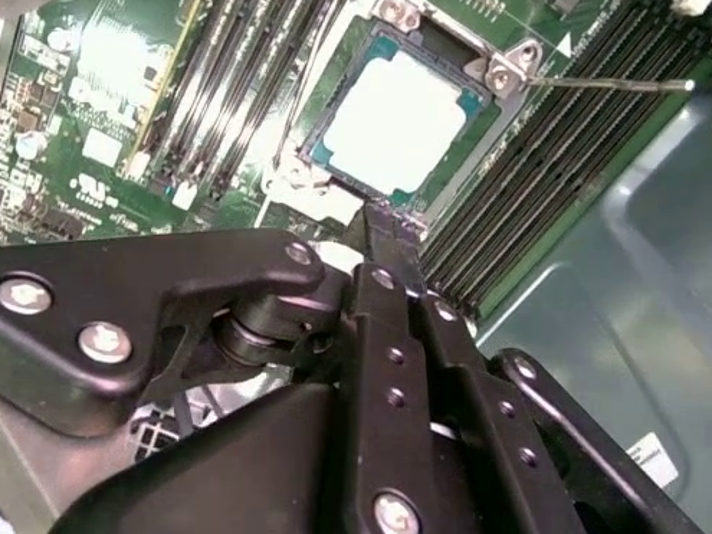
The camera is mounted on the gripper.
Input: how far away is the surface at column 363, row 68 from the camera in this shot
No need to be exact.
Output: Approx. 20 cm.
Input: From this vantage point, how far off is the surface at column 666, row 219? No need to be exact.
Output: Approx. 21 cm.
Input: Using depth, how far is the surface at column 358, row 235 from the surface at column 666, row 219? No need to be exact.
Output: Approx. 12 cm.
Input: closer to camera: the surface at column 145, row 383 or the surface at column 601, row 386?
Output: The surface at column 145, row 383.
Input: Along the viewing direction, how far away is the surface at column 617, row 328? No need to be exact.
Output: Approx. 20 cm.
